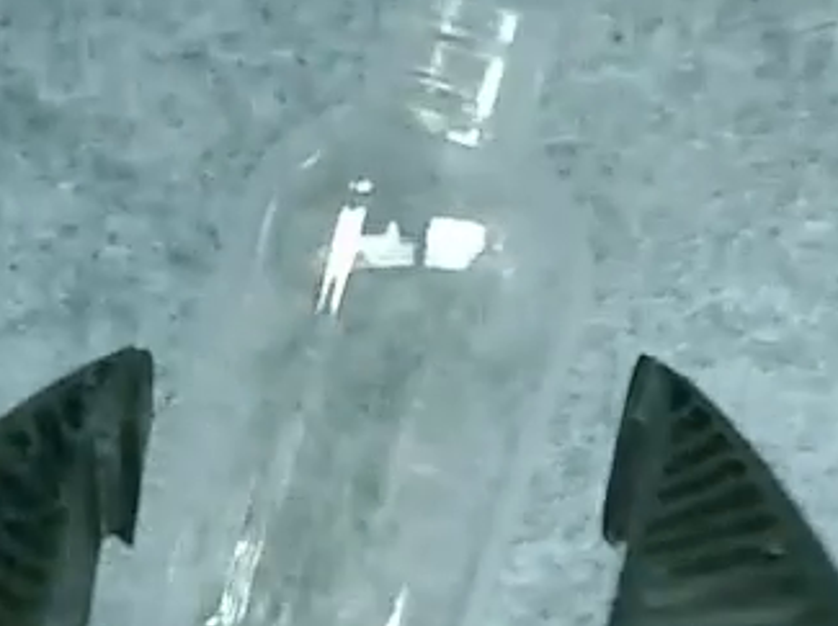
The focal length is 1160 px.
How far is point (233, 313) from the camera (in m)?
0.153
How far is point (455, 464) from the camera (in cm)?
16.1
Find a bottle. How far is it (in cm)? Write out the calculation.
Pixel: (357, 426)
Opposite edges: (189, 350), (529, 463)
Size in the image = sqrt((529 - 189)^2 + (463 - 350)^2) = 358 px
True size ≈ 5.0 cm
Distance = focal length * true size / size in the image = 1160 * 5.0 / 358 = 16.2 cm
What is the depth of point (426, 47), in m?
0.145
